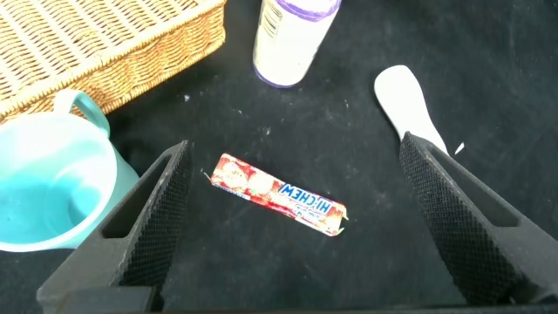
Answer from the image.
To grasp the red Hi-Chew candy stick @ (239, 178), the gripper must open about 0.027 metres.
The estimated length of the red Hi-Chew candy stick @ (239, 178) is 0.124 metres.
The scene depth at the teal mug @ (68, 177) is 0.232 metres.
